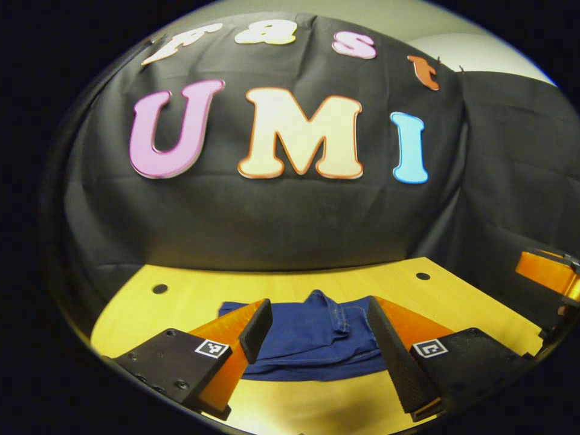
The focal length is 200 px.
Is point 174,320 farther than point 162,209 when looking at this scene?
No

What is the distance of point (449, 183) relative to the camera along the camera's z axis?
55.0cm

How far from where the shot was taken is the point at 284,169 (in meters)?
0.48

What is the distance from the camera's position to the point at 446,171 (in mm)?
532

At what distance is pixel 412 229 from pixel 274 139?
1.835 ft

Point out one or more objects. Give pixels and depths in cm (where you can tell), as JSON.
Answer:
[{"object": "jeans", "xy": [312, 344]}, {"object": "table", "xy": [188, 293], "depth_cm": 44.8}]

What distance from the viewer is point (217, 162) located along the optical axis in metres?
0.45

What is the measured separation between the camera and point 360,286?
49.7 cm

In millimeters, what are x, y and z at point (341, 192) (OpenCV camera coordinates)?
(138, -79, 511)

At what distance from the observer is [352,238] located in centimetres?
56.1

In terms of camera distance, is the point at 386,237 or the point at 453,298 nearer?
the point at 453,298

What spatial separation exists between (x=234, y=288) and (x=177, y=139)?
479 mm

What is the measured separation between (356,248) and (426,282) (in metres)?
0.27

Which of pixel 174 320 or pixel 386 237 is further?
pixel 386 237

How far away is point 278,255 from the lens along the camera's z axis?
55.8 centimetres

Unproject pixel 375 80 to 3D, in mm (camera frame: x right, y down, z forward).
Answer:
(243, -503, 419)

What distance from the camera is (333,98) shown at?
17.20 inches

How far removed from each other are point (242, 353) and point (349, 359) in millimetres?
262
